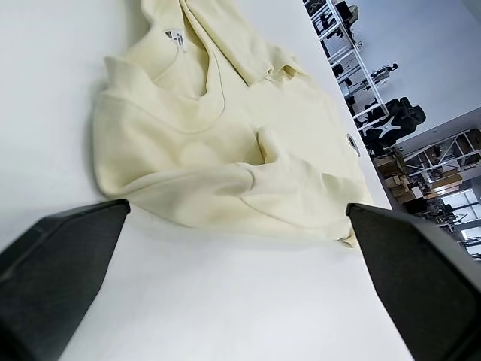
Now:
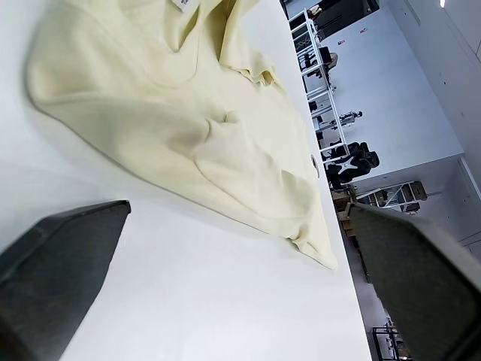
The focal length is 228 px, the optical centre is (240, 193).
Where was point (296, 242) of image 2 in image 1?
[348, 241]
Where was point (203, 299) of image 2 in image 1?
[269, 323]
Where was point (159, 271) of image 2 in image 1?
[228, 308]
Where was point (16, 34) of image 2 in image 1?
[76, 137]
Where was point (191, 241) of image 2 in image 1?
[248, 271]
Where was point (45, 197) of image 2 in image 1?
[133, 272]
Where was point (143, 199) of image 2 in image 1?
[203, 247]
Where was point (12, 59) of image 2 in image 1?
[80, 162]
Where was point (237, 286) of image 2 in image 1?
[296, 303]
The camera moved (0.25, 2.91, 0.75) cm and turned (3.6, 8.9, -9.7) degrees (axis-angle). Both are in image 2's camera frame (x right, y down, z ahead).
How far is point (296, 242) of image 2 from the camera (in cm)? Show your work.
Same point in image 1: (348, 241)
Lens distortion: small
With the camera's turn undone = (348, 241) rotated by (-3.6, -8.9, 9.7) degrees = (299, 267)
Parallax in y = 267 - 242 = 25 px
Pixels from centre = 267 - 193 = 74 px
Depth = (focal length · move down - pixels from centre · move ahead) / parallax = (228 · 2.91 - 74 · 0.75) / 25 = (663.48 - 55.5) / 25 = 607.98 / 25 = 24.3 cm
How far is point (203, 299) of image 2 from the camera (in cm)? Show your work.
Same point in image 1: (269, 323)
Lens distortion: small
With the camera's turn undone = (269, 323) rotated by (-3.6, -8.9, 9.7) degrees = (210, 343)
Parallax in y = 343 - 299 = 44 px
Pixels from centre = 343 - 193 = 150 px
Depth = (focal length · move down - pixels from centre · move ahead) / parallax = (228 · 2.91 - 150 · 0.75) / 44 = (663.48 - 112.5) / 44 = 550.98 / 44 = 12.5 cm
